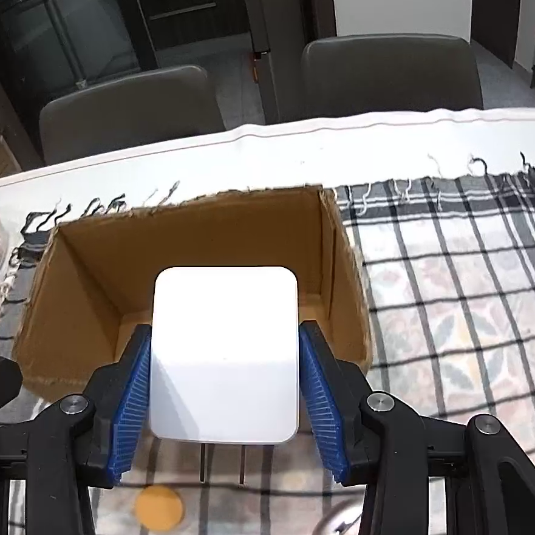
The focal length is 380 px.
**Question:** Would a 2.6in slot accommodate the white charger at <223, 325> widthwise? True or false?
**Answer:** true

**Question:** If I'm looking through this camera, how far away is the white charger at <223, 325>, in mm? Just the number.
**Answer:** 105

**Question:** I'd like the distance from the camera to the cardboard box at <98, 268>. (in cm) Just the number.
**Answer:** 34.2

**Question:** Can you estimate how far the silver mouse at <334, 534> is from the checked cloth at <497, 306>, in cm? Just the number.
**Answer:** 27.7

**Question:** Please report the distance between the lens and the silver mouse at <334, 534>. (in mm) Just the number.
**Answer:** 201

